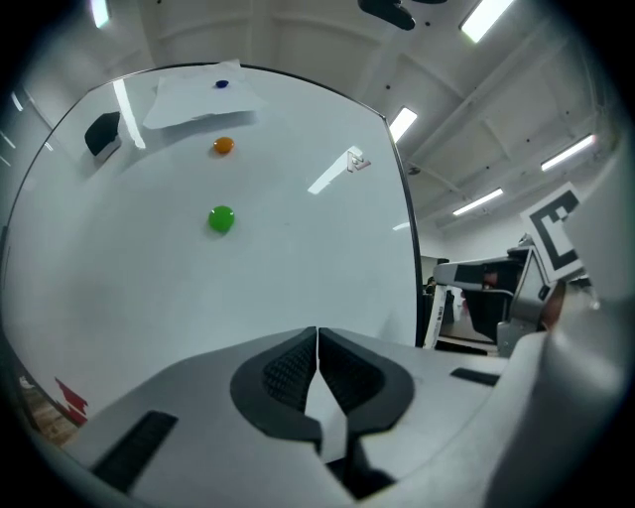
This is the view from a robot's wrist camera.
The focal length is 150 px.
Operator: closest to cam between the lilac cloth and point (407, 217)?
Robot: I don't see a lilac cloth.
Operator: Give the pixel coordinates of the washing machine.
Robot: I don't see the washing machine anywhere in the frame.
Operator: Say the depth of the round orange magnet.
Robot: The range from the camera to the round orange magnet is 17 cm.
